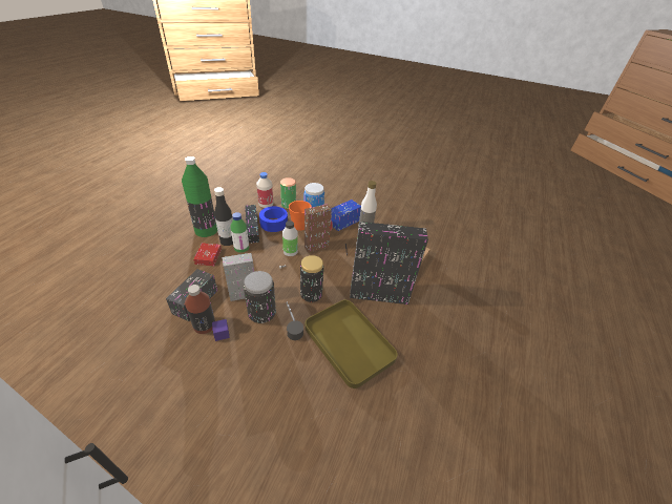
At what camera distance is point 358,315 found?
1.136 m

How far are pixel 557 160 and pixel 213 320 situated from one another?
211.8 centimetres

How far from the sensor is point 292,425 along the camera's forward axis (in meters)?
0.872

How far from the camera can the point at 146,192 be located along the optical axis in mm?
1578

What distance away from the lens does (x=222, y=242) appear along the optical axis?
134.1cm

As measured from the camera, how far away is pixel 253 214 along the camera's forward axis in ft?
4.734

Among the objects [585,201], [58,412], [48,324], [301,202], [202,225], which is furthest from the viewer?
[585,201]

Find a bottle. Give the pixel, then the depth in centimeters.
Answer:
[200,310], 98.3 centimeters

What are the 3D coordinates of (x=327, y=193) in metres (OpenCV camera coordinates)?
(-0.042, -0.275, 1.666)

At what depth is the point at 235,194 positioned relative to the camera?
5.284 ft

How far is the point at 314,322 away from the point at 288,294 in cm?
14.8

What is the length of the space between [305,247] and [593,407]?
1.015m

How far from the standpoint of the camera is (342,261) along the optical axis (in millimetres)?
1323

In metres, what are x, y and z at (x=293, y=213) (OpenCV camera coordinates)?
(-0.167, -0.150, 1.383)

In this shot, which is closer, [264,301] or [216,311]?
[264,301]

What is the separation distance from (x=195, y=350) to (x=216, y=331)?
79 mm

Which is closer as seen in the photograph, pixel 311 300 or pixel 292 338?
pixel 292 338

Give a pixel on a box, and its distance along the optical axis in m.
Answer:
(345, 214), 1.431 m

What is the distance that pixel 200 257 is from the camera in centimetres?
125.3
